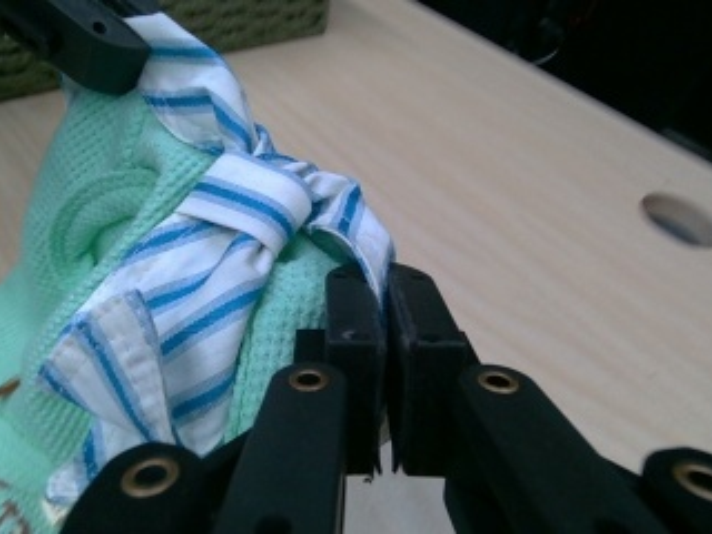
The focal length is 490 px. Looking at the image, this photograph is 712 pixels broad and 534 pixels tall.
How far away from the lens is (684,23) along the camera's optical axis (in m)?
1.163

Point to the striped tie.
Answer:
(345,216)

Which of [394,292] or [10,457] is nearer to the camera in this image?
[394,292]

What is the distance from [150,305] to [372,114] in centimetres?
27.1

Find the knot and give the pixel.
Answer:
[245,205]

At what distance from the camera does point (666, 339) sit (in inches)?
9.53

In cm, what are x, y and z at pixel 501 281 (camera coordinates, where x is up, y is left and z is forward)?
(-0.7, -7.3, 24.7)

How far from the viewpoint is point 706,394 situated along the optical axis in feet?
0.736

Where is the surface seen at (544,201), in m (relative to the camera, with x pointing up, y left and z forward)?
(0.039, -0.112, 0.297)

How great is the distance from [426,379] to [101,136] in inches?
3.69

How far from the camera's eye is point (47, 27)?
106 mm

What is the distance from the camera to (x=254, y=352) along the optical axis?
0.090m

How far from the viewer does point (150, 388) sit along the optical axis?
80mm

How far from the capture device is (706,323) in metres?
0.254

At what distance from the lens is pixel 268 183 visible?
9.1cm

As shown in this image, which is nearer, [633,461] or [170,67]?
[170,67]

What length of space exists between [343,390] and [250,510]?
2.3 cm

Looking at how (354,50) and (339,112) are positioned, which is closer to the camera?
(339,112)
